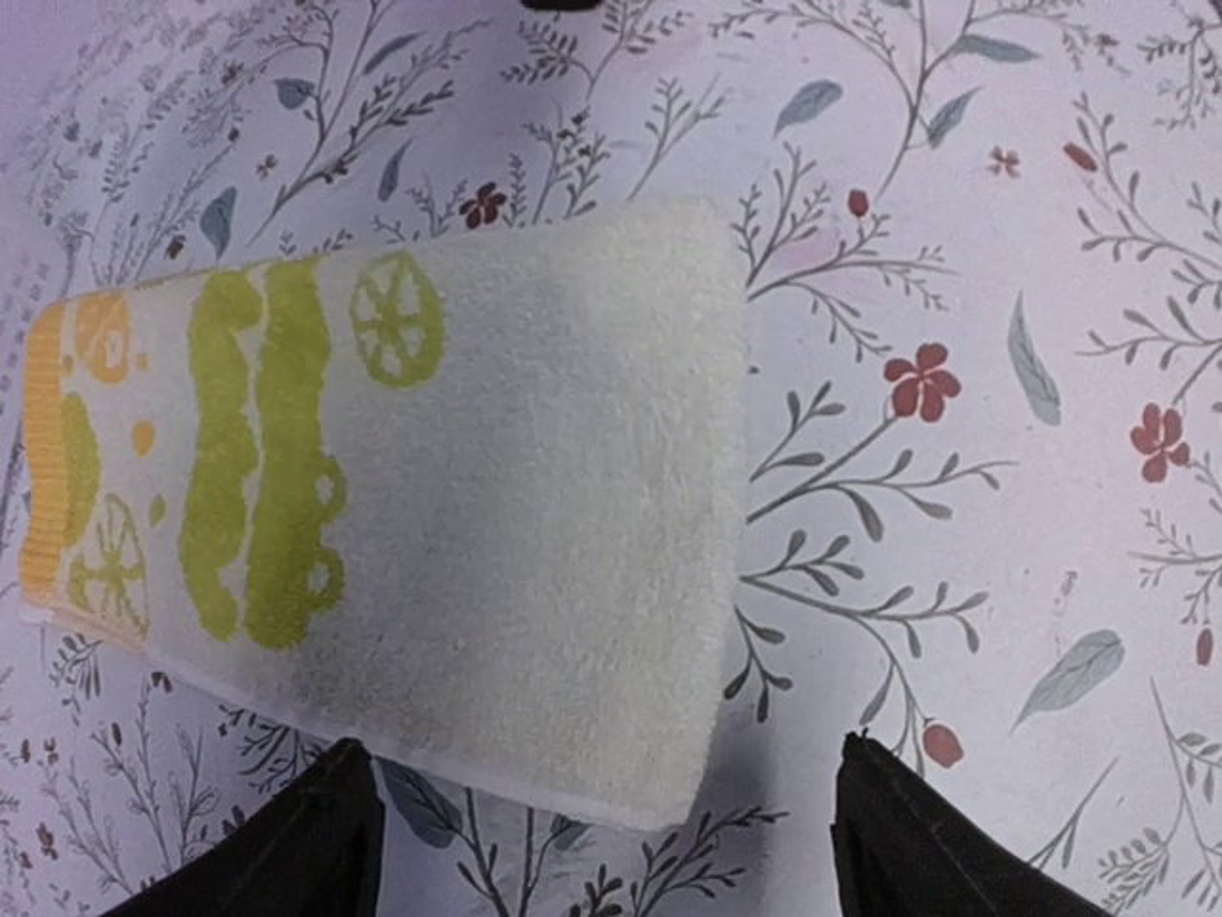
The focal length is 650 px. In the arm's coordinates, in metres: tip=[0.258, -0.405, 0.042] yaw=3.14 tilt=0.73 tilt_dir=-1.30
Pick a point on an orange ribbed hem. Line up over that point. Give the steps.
Orange ribbed hem: pixel (44, 363)
Going straight down, the gripper lands at: (629, 757)
Gap right in the picture ≈ -0.201 m
Gap up in the picture ≈ 0.098 m
Picture right, in the arm's axes = (cos(yaw), sin(yaw)) = (cos(3.14), sin(3.14)) = (-1.000, 0.002)
Picture up, in the arm's axes = (-sin(yaw), cos(yaw)) = (-0.002, -1.000)
Move = gap right × picture right + gap up × picture up = -0.201 × (-1.000, 0.002) + 0.098 × (-0.002, -1.000) = (0.201, -0.098) m
New position = tip + move = (0.258, -0.405) + (0.201, -0.098) = (0.459, -0.503) m
Length of the move = √(0.201² + (-0.098)²) = 0.224 m
Lined up to begin with (within 0.02 m)? 0.224 ≥ 0.02, so no
